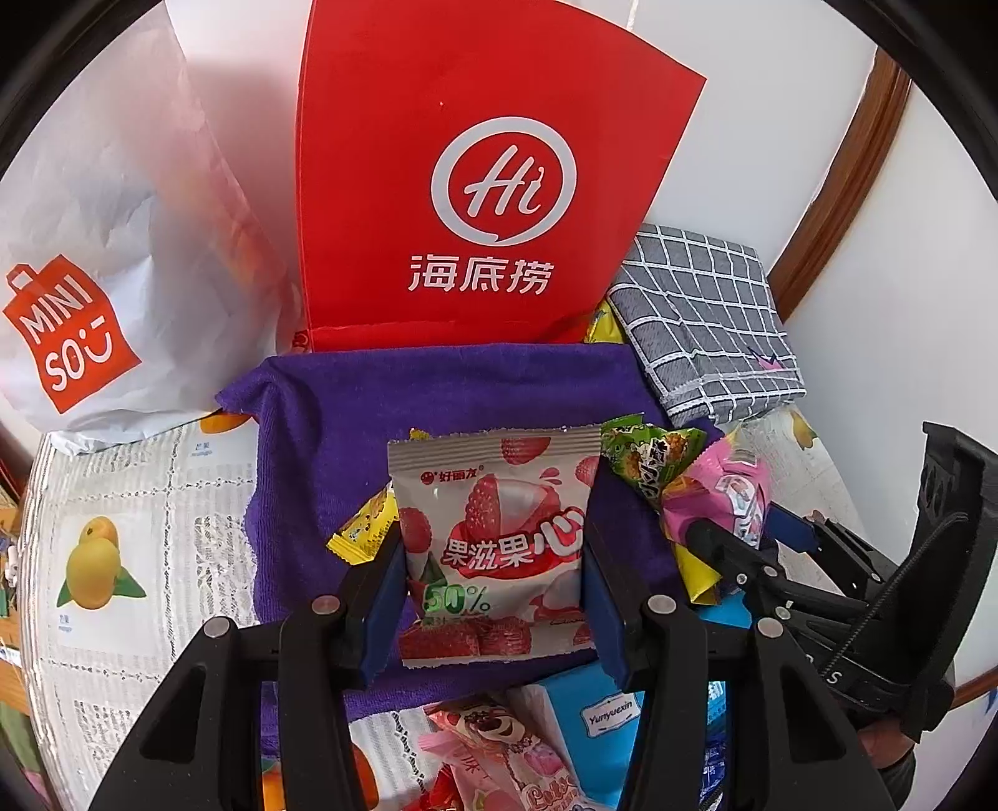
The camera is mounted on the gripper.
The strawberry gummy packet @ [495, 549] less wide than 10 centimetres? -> yes
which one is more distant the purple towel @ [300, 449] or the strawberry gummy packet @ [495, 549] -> the purple towel
